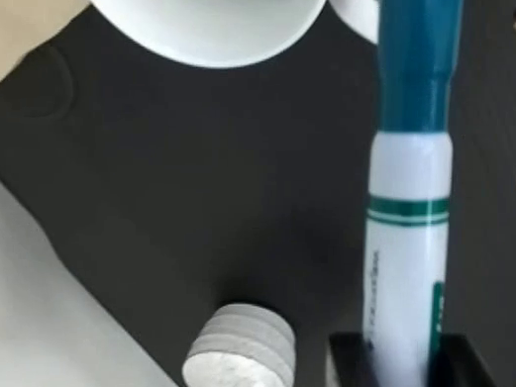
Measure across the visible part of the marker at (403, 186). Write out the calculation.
True size ≈ 1.7 cm
Opposite edges: (368, 185), (450, 188)
Size in the image = √((450 − 368)² + (188 − 185)²) = 82 px
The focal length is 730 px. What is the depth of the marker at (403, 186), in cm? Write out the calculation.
Distance from the camera = focal length × true size / size in the image = 730 × 1.7 / 82 = 15.1 cm
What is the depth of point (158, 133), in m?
0.416
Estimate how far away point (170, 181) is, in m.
0.445
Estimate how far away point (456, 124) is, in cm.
36.4
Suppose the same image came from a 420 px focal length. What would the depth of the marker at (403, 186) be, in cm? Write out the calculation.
Distance from the camera = focal length × true size / size in the image = 420 × 1.7 / 82 = 8.7 cm
